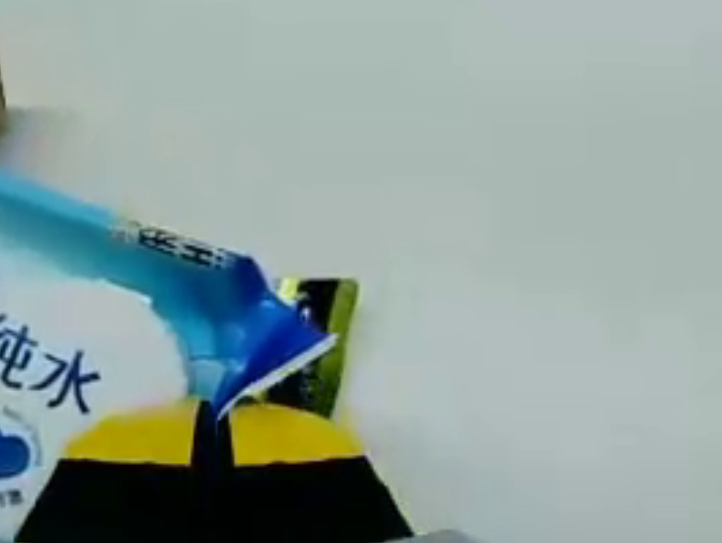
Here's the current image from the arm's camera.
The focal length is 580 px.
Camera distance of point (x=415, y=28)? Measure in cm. 24.8 cm.
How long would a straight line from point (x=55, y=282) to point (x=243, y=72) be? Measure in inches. 6.2 in.
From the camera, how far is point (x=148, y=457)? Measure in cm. 9.0 cm.
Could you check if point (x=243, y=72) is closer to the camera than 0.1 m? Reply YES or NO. NO.
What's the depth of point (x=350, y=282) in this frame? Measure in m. 0.182 m.
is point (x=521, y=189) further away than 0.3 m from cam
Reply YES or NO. NO.
